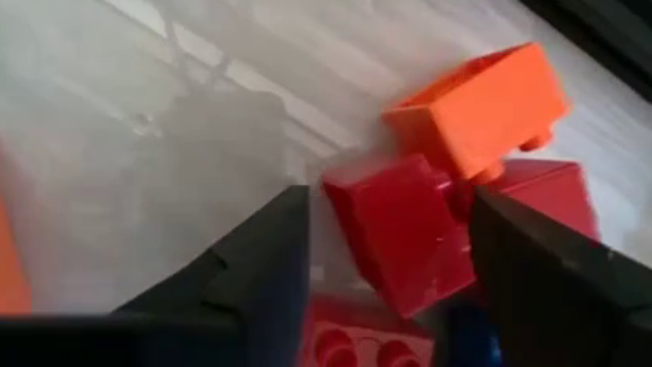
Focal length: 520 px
(1) How should the TCP move, along its own three axes, to reach the red block at column 407, row 228? Use meters. Return JSON. Count left and down and forward as positive.
Solution: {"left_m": -0.005, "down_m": 0.004, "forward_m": 0.002}
(2) From the jaws, how far left or right is the orange block at column 478, row 108? Use meters. Return JSON. Use signs: + is left.
Solution: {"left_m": -0.022}
(3) What's the approach distance from the fingertips to the orange block at column 478, row 108? Use meters. Return JSON.
Solution: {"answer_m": 0.014}
